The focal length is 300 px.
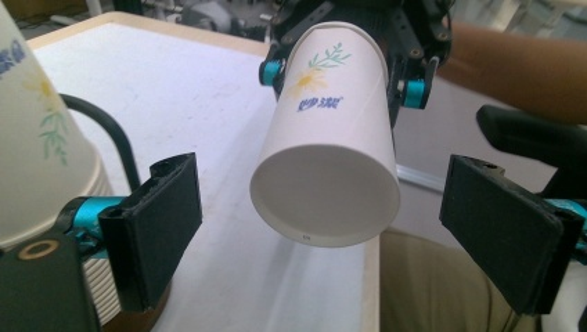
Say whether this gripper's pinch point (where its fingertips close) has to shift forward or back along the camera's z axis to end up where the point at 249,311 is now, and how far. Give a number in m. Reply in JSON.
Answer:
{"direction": "forward", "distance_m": 0.095}

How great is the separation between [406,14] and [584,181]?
316 millimetres

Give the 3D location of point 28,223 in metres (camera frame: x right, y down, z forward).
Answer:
(-0.101, 0.022, 0.113)

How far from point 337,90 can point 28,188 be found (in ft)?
0.39

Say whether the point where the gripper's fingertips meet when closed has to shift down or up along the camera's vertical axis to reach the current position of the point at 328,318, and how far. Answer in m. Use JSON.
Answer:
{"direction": "down", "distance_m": 0.102}

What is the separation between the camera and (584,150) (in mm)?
320

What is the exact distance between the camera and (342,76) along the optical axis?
0.12 meters

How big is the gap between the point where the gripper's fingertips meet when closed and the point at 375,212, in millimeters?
23

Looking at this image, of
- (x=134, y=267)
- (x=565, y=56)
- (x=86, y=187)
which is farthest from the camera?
(x=565, y=56)

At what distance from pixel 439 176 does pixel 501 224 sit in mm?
1316

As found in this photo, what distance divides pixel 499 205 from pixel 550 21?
334.9 centimetres

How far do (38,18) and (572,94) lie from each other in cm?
271.2

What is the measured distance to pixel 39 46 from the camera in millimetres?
451

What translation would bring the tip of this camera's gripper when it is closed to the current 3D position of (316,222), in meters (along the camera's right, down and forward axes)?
(-0.001, 0.014, 0.003)

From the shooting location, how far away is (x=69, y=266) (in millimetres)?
55

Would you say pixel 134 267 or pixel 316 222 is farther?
pixel 316 222

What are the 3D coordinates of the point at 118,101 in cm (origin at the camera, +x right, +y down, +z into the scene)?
(-21.8, -8.0, 37.1)

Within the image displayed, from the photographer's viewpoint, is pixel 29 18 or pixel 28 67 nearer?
pixel 28 67

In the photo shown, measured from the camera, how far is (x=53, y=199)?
0.12 m

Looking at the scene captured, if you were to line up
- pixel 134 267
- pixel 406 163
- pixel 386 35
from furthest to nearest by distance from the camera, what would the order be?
1. pixel 406 163
2. pixel 386 35
3. pixel 134 267

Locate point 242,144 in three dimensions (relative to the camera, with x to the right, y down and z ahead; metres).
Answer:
(-0.058, -0.024, 0.344)

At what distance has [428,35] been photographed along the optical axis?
0.19 meters

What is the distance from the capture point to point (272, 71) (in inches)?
7.31

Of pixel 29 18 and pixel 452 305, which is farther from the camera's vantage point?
pixel 29 18

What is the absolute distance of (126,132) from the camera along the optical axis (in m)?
0.33

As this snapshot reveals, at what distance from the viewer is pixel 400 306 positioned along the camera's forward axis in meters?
0.33

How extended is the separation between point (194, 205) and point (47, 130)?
6.5 centimetres
